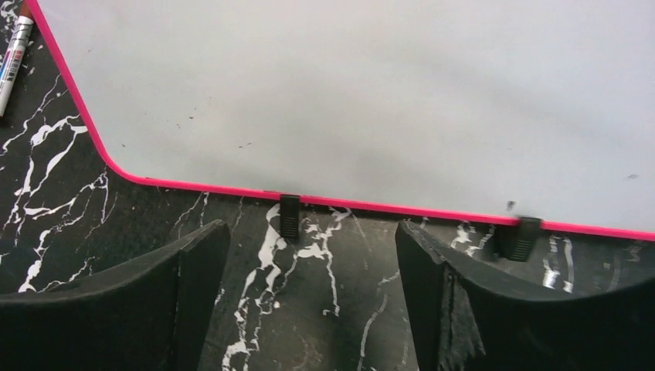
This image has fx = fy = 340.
the whiteboard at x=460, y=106 fingertip range:
10.0 centimeters
the marker distance from fingertips:
34.4 centimeters
